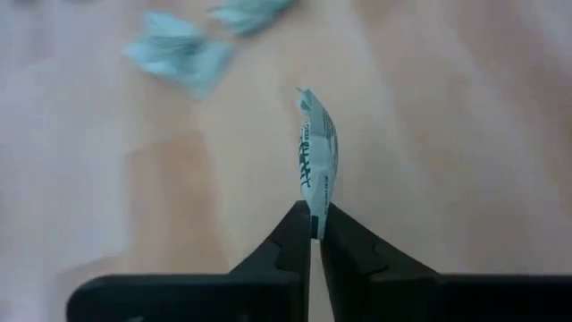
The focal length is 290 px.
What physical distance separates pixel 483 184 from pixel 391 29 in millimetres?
85

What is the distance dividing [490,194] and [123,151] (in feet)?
0.554

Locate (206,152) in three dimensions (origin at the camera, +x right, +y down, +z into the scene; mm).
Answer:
(-40, -5, 139)

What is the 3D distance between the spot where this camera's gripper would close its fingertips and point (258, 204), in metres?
0.030

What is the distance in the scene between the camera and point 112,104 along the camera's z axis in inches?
6.12

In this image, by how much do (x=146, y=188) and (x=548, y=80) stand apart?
0.622 ft

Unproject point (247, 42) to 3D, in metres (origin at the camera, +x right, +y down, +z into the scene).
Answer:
(-0.022, -0.065, 0.154)

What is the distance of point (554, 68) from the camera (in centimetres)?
12.8

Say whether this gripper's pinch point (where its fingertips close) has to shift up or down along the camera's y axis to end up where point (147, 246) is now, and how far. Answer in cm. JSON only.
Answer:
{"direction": "down", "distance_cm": 1.8}

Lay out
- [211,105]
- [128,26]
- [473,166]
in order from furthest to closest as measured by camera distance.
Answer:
[128,26] > [211,105] > [473,166]

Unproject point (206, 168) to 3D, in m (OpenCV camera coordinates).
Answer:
(-0.038, 0.002, 0.137)

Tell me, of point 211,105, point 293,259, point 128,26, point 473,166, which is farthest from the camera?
point 128,26

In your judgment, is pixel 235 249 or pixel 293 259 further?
pixel 235 249

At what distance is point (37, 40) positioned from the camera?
178mm

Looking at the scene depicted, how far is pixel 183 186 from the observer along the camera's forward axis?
0.135 m

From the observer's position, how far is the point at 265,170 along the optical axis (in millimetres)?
132

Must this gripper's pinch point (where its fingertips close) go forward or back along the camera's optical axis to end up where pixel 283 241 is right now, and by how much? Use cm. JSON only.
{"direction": "back", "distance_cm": 3.7}

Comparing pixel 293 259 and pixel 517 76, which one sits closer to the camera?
pixel 293 259

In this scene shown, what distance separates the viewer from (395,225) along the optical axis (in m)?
0.118

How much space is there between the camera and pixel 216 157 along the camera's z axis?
13.7cm

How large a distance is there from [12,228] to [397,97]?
19.7 centimetres

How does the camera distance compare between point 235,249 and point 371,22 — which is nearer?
point 235,249

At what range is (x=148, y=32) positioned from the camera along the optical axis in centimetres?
16.2

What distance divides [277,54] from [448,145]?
0.304ft

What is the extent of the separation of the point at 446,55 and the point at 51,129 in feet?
0.683

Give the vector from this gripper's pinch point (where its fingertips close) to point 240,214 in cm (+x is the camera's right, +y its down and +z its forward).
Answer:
(-3.1, 0.3, 1.8)

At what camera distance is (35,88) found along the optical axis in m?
0.167
